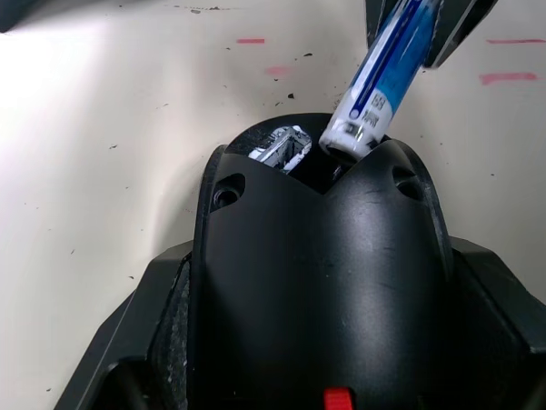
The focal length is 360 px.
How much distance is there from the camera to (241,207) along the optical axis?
0.081m

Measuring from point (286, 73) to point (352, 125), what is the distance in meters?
0.063

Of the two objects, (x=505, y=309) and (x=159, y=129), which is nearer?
(x=505, y=309)

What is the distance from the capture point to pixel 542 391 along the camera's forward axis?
5.6 cm

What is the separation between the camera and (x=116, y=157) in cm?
12.7

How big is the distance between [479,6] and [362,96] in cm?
3.4

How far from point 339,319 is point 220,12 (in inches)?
5.82

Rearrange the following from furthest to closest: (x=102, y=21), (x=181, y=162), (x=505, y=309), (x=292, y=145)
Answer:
(x=102, y=21) → (x=181, y=162) → (x=292, y=145) → (x=505, y=309)

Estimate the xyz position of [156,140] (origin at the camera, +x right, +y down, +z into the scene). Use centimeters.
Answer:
(-4.2, -2.3, 13.0)

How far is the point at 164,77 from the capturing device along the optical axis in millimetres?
144

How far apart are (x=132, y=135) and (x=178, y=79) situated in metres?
0.031

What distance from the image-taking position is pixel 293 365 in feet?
0.222

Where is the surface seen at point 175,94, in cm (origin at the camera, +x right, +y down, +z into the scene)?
(-3.8, -4.3, 14.0)

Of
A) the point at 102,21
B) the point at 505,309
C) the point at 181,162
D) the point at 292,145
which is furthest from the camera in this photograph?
the point at 102,21

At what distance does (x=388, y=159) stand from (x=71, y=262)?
0.319 feet

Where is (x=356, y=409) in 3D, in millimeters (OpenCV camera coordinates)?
(15, 38, 64)

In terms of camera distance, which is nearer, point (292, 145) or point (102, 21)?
point (292, 145)

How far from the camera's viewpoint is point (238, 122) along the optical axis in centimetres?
13.3

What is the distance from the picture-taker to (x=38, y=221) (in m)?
0.117

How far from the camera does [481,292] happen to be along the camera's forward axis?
67mm

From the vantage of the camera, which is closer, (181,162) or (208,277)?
(208,277)

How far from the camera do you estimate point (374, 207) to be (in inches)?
3.09
